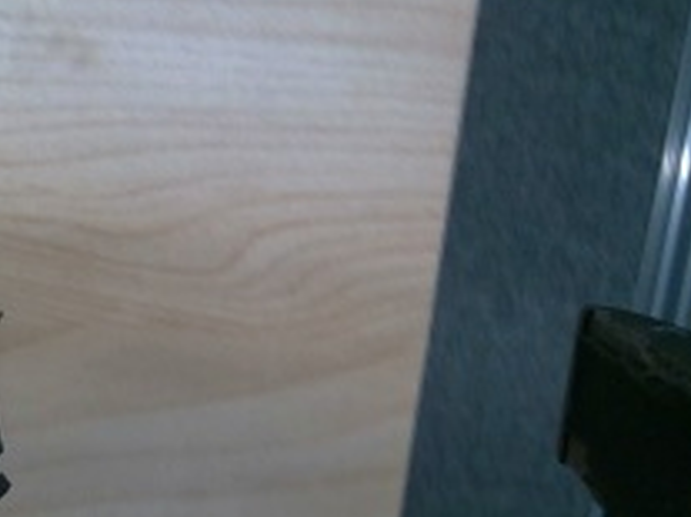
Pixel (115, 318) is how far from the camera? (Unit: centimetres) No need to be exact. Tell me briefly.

Pixel (115, 318) sits about 16cm away.

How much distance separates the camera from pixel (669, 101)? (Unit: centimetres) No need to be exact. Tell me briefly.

Its depth is about 96cm.

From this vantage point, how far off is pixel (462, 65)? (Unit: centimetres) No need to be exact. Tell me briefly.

Its depth is about 19cm.

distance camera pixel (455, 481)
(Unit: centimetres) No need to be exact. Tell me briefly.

Looks like 91cm.

